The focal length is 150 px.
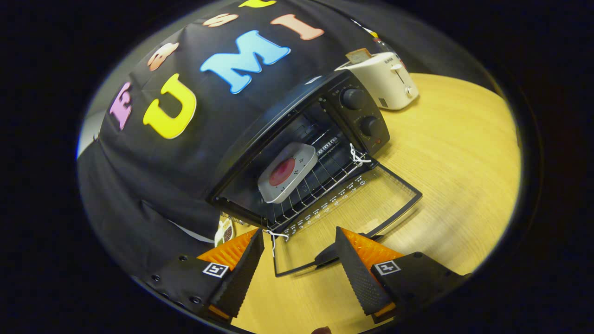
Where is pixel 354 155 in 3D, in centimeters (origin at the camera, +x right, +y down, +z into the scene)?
(8.4, -3.3, 22.9)

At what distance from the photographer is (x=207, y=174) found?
0.675m

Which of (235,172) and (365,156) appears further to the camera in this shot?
(365,156)

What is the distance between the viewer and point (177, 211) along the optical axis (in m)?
0.683

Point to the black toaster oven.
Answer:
(297, 149)

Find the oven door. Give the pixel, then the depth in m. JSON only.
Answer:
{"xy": [346, 218], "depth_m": 0.235}

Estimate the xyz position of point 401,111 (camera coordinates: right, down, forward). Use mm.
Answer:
(258, -182, 299)

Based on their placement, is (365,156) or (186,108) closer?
(365,156)

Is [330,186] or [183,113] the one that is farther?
[183,113]

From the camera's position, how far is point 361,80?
11.29 inches

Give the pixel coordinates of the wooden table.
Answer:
[455,153]

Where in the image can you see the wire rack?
(320,178)

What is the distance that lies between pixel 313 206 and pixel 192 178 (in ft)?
2.293

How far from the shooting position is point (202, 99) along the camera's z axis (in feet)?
1.655

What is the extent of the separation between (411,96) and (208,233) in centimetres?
126.2

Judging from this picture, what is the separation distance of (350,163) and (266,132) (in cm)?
14.5

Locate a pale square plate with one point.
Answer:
(288, 172)

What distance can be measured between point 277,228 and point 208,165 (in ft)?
1.927

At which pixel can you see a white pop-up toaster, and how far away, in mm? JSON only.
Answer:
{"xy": [387, 80], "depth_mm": 230}

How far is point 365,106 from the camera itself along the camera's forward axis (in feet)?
0.665

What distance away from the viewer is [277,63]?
0.507 m

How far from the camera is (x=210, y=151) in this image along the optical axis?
630 millimetres

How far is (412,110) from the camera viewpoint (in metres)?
0.273
